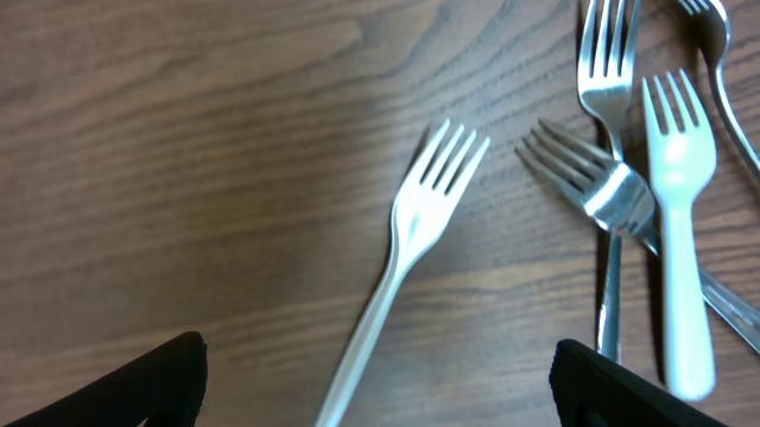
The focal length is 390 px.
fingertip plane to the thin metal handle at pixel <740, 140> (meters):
0.102
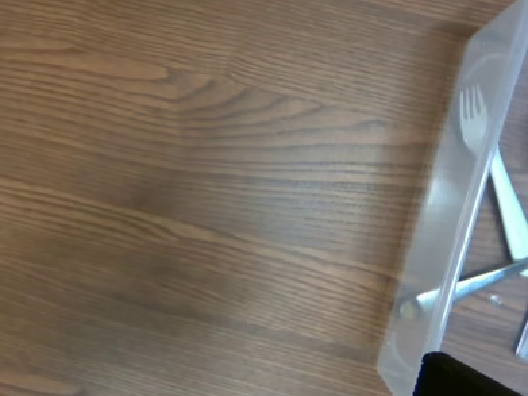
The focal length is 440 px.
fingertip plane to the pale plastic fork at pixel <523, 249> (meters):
0.237
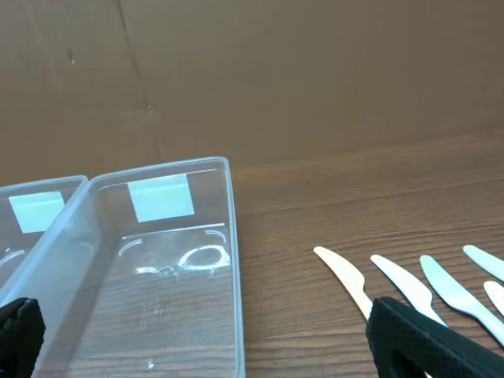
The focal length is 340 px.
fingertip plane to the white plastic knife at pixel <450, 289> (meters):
0.177
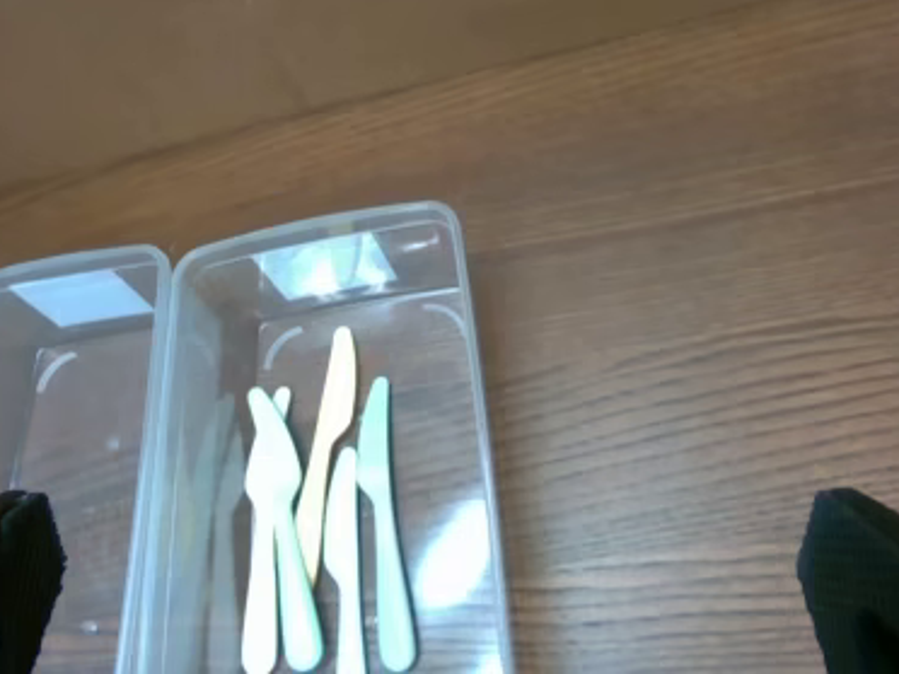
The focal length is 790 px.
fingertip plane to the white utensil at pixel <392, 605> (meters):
0.250
